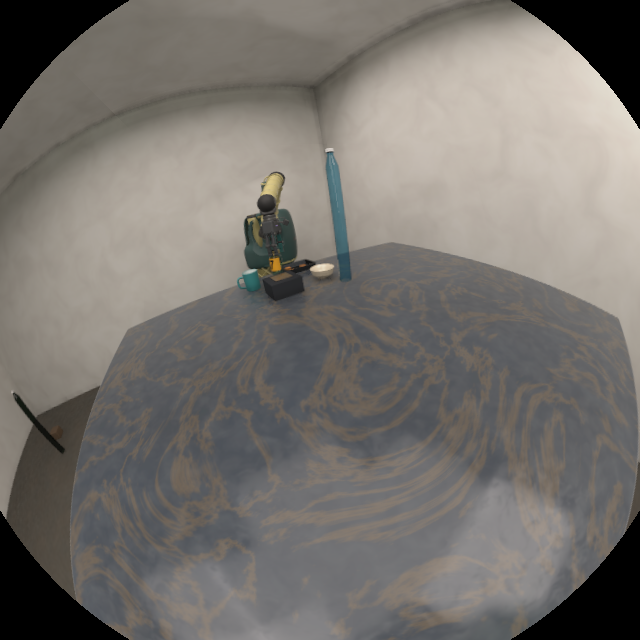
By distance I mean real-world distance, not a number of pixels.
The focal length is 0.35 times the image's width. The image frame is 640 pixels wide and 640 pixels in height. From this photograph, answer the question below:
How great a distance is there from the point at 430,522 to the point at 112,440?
2.310ft

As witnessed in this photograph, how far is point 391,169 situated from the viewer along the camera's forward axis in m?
1.673

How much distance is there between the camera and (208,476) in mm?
298

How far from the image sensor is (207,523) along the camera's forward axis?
0.218m

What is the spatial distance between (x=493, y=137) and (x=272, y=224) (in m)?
1.551

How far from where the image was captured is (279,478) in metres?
0.299

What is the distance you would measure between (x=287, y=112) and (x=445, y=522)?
10.896ft

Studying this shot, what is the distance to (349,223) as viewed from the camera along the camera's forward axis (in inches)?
100.19

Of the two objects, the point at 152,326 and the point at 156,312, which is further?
the point at 156,312

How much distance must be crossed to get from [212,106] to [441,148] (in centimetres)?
236.6

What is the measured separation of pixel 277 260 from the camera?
3.307 ft

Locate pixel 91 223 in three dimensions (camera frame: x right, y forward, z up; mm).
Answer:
(-2396, 1306, 1012)

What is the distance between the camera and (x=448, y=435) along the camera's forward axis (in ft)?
1.031

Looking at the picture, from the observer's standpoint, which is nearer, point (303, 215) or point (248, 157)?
point (248, 157)

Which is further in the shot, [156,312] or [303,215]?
[303,215]

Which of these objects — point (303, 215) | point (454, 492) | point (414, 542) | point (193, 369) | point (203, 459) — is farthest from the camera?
point (303, 215)

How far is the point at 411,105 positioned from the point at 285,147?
5.035 feet

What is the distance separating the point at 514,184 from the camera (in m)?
0.853

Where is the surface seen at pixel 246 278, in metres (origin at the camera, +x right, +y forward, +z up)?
(-0.357, 1.037, 0.201)

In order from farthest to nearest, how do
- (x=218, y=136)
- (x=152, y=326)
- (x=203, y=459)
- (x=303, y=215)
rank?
(x=303, y=215), (x=218, y=136), (x=152, y=326), (x=203, y=459)

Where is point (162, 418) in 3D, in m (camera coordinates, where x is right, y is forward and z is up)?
(-0.386, 0.418, -0.241)

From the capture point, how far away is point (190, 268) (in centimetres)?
213.7

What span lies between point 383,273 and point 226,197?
198.7 centimetres
